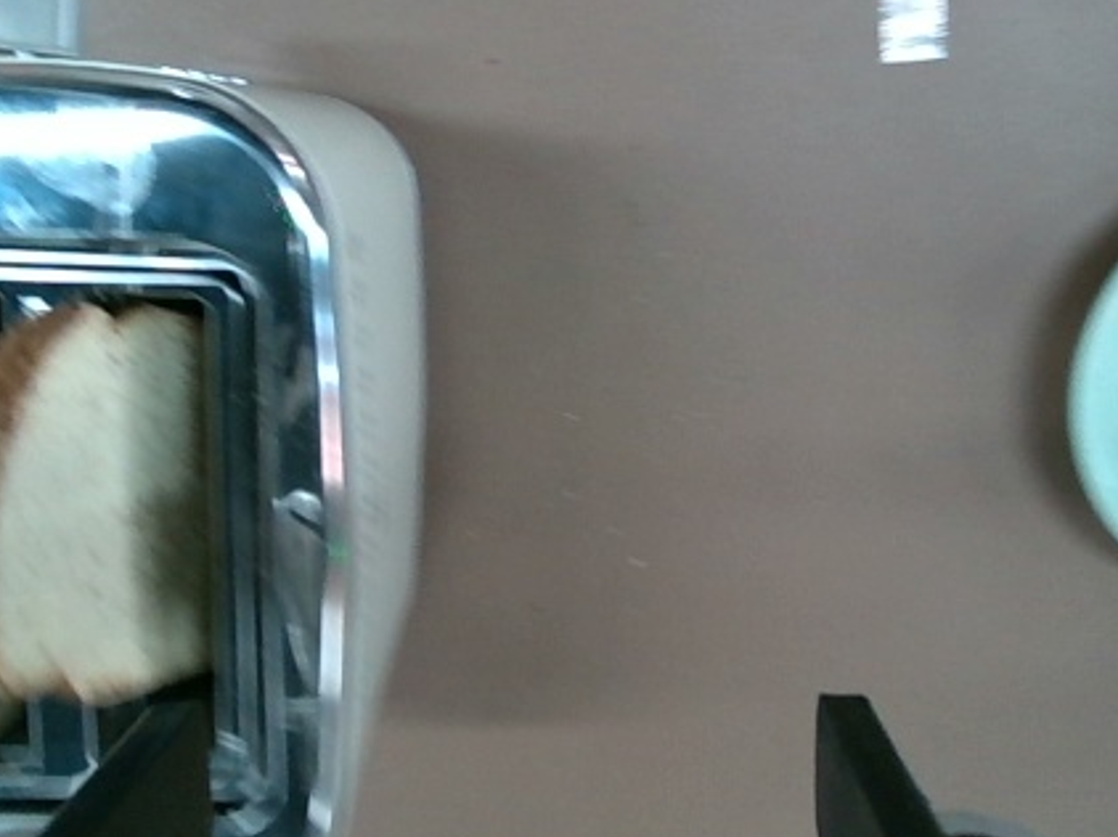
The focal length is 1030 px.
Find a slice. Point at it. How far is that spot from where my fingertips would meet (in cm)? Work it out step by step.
Where the fingertips would meet: at (518, 722), depth ≈ 16.4 cm
Slice: at (64, 589), depth ≈ 24.9 cm
Ahead = object depth - fingertip depth = 24.9 - 16.4 = 8.5 cm
Right of the fingertips ≈ -11.6 cm
Down from the fingertips ≈ 0.0 cm
Distance = sqrt(ahead^2 + right^2 + down^2) = sqrt(8.5^2 + (-11.6)^2 + 0.0^2) = 14.4 cm
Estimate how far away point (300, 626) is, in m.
0.282
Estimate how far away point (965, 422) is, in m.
0.467
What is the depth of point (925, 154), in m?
0.443
